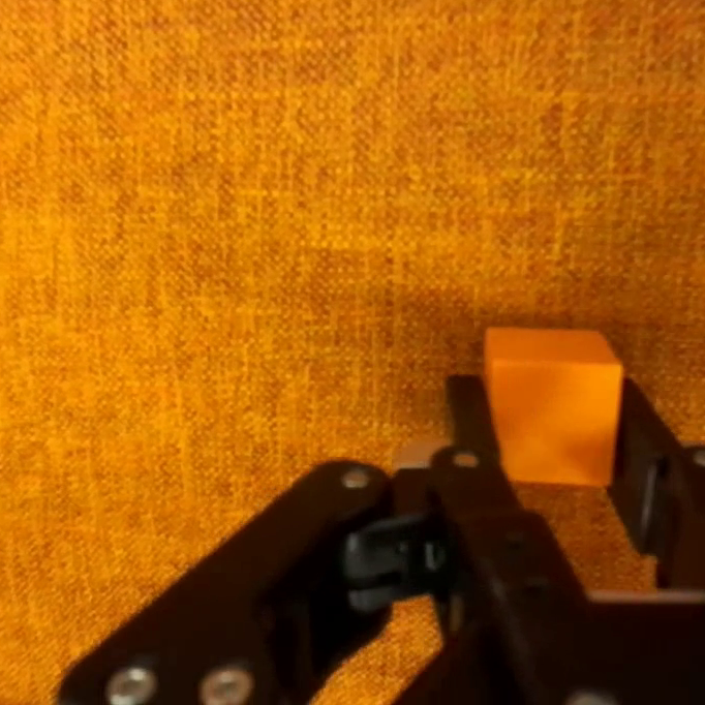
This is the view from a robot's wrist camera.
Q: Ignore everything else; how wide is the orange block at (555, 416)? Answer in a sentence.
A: To fit around the orange block at (555, 416), the fingers should spread 2.5 cm.
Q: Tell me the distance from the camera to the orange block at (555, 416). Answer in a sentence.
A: The distance from the camera to the orange block at (555, 416) is 14.6 cm.
